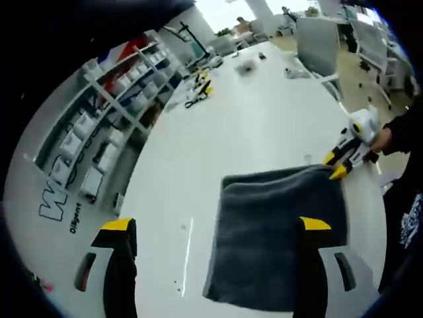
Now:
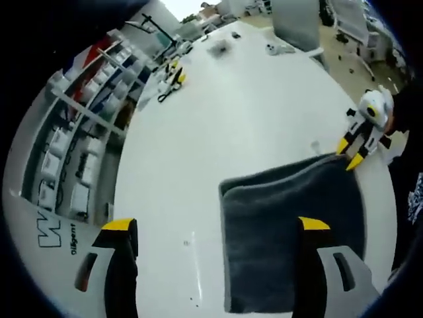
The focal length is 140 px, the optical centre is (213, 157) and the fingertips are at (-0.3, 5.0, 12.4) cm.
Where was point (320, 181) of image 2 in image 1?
[306, 186]
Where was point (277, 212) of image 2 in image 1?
[265, 208]
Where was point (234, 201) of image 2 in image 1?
[231, 194]
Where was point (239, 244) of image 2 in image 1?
[229, 233]
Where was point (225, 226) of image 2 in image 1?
[220, 215]
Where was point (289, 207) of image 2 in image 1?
[276, 206]
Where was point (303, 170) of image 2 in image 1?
[293, 175]
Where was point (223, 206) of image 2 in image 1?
[222, 197]
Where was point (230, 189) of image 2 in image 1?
[229, 184]
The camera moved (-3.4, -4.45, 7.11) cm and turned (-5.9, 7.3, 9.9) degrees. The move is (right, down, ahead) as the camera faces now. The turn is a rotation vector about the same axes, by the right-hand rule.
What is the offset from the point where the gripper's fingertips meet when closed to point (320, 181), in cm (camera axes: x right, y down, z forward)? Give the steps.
In image 1: (306, 186)
Lens distortion: too large to triangulate
Depth by eye ≈ 22.1 cm
Right of the camera ≈ 21.8 cm
Down from the camera ≈ 4.9 cm
From the fingertips = (right, down, depth) − fingertips = (21.8, 4.9, 22.1) − (-0.3, 5.0, 12.4) = (22.1, -0.1, 9.7) cm
Is that point where the fingertips would close? no
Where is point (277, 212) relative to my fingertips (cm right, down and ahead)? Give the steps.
In image 1: (265, 208)
Lens distortion: too large to triangulate
Depth by eye ≈ 24.9 cm
Right of the camera ≈ 13.1 cm
Down from the camera ≈ 11.1 cm
From the fingertips = (right, down, depth) − fingertips = (13.1, 11.1, 24.9) − (-0.3, 5.0, 12.4) = (13.4, 6.1, 12.5) cm
Is that point where the fingertips would close? no
